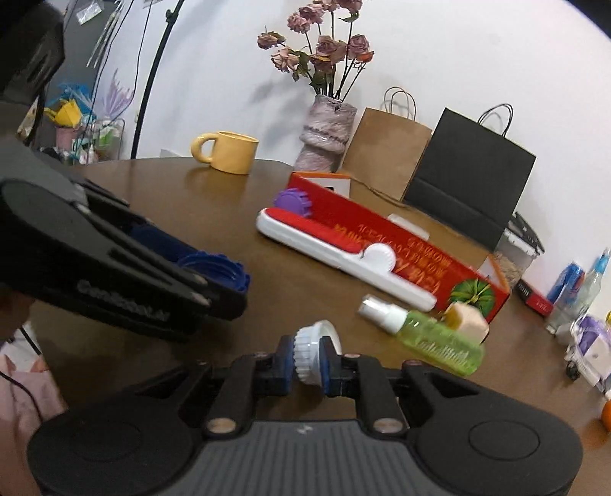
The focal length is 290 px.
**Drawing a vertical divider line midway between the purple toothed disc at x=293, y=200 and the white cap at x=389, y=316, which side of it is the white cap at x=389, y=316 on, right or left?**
Right

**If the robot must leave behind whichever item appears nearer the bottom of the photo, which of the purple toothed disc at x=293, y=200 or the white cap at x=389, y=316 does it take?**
The purple toothed disc

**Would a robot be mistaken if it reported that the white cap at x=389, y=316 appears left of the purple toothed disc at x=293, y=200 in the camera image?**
Yes

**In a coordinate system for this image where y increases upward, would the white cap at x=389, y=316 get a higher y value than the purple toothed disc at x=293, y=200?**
No

